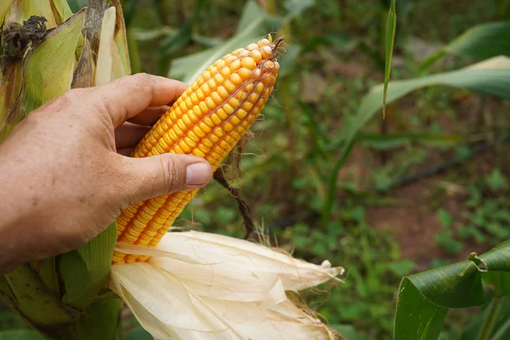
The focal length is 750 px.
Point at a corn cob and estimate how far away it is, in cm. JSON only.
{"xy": [201, 133], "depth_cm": 47.8}
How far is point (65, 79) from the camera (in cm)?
47.2
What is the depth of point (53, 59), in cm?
46.1
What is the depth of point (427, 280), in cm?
45.4
